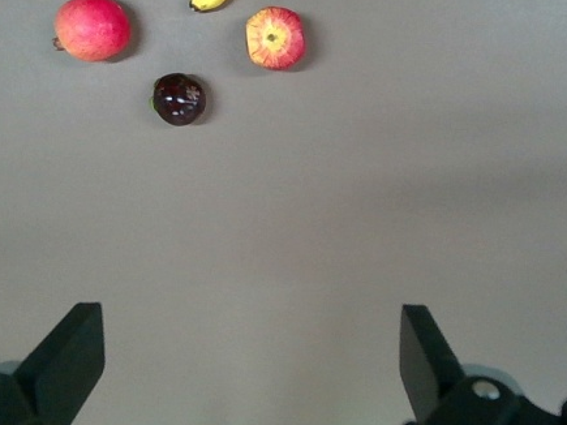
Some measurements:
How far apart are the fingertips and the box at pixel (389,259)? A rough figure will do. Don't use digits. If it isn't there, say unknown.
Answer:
unknown
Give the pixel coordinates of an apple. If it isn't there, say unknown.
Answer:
(275,38)
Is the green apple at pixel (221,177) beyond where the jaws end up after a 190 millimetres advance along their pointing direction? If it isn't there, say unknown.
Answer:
unknown
